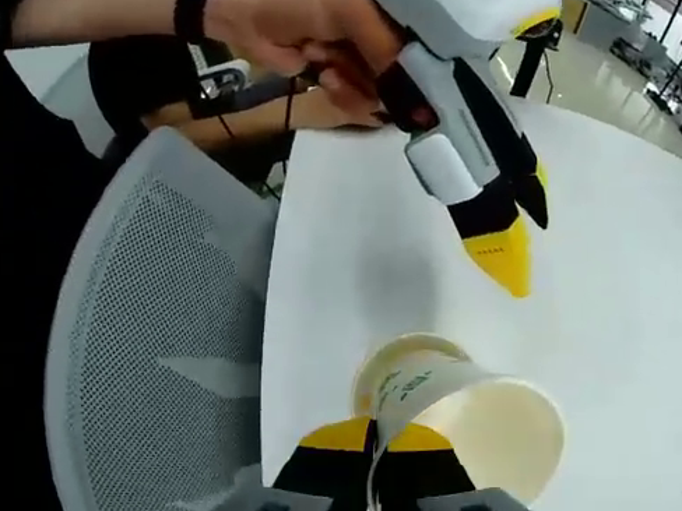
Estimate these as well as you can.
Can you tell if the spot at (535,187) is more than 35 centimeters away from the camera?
No

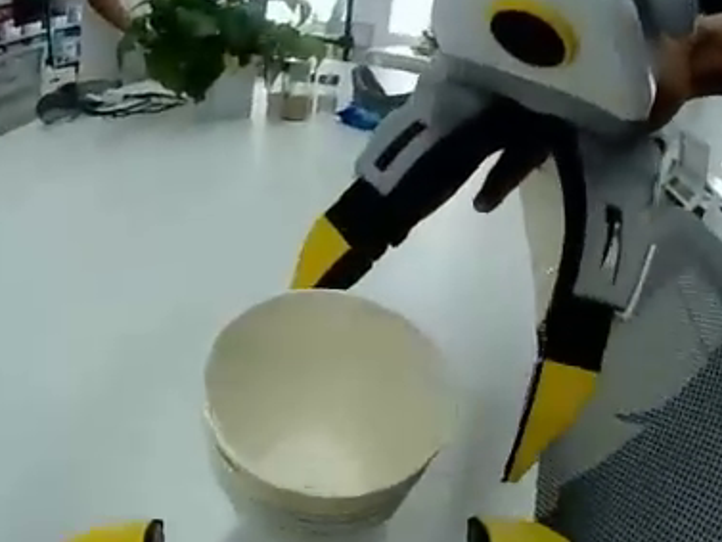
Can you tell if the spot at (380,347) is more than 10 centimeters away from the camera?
Yes

